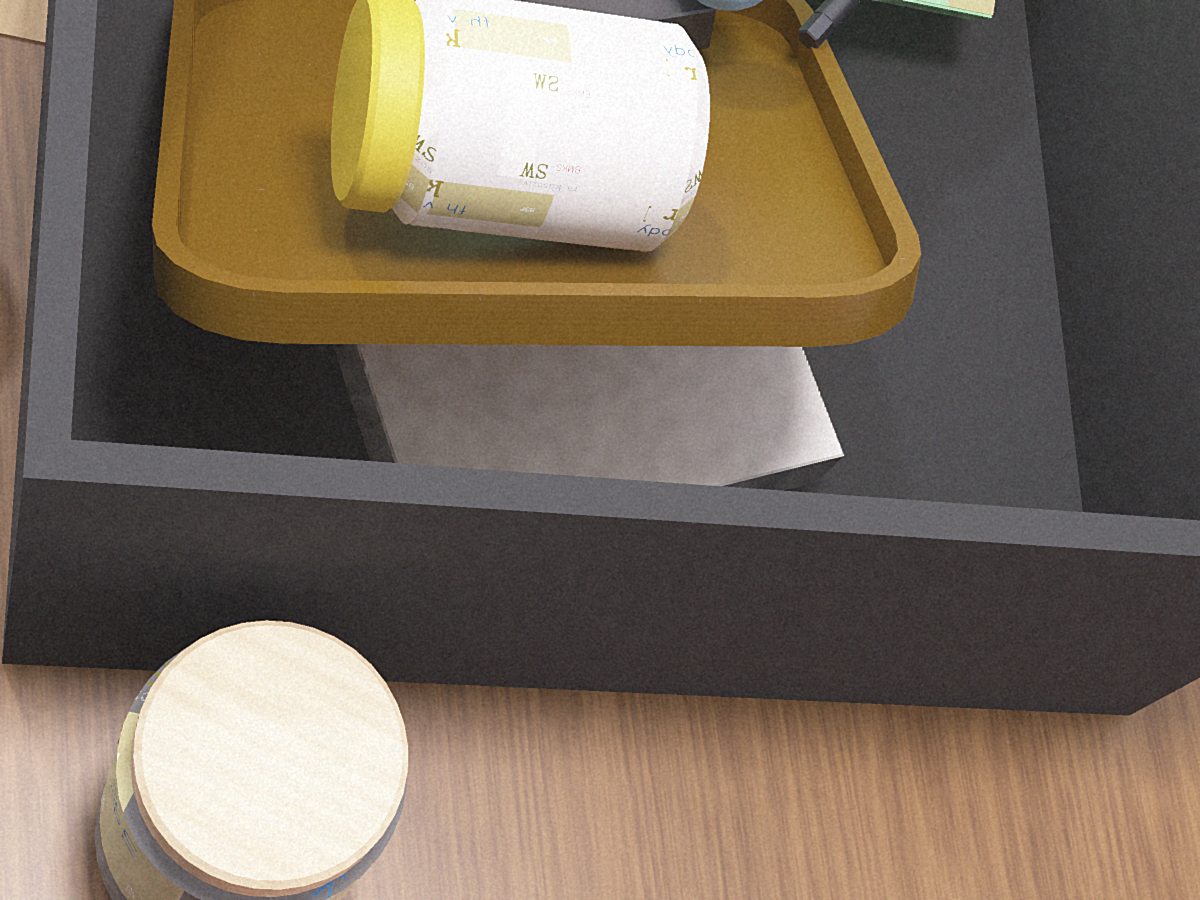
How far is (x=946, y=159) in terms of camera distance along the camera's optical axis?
2.929 ft

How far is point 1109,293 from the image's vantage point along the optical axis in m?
0.84

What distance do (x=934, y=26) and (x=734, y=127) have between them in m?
0.18

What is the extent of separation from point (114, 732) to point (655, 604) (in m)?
0.18

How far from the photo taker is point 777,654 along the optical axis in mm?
740

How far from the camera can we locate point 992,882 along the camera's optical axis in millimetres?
790

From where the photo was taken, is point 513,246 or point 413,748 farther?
point 413,748

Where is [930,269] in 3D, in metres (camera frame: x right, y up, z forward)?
(0.127, 0.070, 0.872)

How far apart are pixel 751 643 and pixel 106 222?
268 millimetres

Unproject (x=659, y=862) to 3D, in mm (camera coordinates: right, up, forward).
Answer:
(20, -139, 760)

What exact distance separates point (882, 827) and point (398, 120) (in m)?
0.31

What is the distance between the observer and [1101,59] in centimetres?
86.2

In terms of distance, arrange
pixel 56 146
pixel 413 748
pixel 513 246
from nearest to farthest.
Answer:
pixel 56 146
pixel 513 246
pixel 413 748

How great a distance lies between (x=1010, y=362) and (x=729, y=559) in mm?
257

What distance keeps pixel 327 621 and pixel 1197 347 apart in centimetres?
31.4

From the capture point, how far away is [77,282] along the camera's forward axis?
1.952 ft

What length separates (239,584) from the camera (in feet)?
2.15

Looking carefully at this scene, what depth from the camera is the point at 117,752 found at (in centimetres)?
63.1

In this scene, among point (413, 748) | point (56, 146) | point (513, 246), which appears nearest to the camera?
point (56, 146)

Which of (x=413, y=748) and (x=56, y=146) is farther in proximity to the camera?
(x=413, y=748)

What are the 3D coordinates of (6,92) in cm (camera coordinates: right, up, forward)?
(-21.0, 12.6, 79.9)

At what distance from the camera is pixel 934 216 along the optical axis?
88.1cm

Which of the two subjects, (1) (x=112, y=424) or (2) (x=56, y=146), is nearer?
(2) (x=56, y=146)
